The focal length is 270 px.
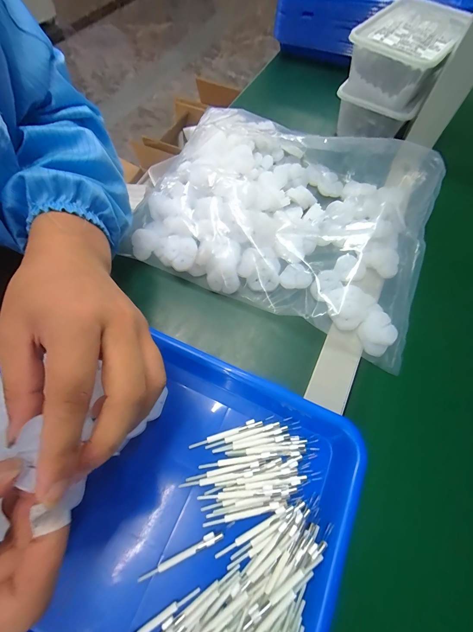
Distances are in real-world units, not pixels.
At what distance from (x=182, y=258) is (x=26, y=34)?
21.8cm

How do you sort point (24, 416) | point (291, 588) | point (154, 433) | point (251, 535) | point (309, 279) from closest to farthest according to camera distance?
1. point (24, 416)
2. point (291, 588)
3. point (251, 535)
4. point (154, 433)
5. point (309, 279)

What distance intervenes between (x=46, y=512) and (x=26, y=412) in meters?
0.054

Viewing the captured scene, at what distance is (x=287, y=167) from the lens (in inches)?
15.11

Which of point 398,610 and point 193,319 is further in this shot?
point 398,610

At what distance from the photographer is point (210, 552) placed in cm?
21.3

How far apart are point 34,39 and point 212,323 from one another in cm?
29.8

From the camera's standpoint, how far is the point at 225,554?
0.213 m

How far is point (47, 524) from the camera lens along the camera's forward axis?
134 millimetres

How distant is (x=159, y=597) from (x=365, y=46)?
2.018 feet

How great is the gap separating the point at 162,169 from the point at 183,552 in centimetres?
77.5

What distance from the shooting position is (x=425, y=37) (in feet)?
1.059

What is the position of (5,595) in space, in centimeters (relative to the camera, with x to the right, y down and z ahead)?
(-10.0, 12.1, 11.7)

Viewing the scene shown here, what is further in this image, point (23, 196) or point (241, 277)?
point (241, 277)

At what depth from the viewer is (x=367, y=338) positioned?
0.958 ft

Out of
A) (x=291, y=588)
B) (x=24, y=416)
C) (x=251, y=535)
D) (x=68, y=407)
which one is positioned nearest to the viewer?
(x=68, y=407)

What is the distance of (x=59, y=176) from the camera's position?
0.213 metres

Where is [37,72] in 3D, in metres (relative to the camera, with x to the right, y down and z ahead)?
(-0.168, -0.206, 0.229)

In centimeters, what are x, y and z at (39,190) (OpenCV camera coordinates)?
(-15.3, -9.7, 20.9)

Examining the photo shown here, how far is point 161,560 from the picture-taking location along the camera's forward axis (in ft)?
0.693

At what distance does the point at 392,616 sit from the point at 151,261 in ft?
2.858

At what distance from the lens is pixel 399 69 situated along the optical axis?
33.0cm

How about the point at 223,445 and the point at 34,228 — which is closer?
the point at 34,228
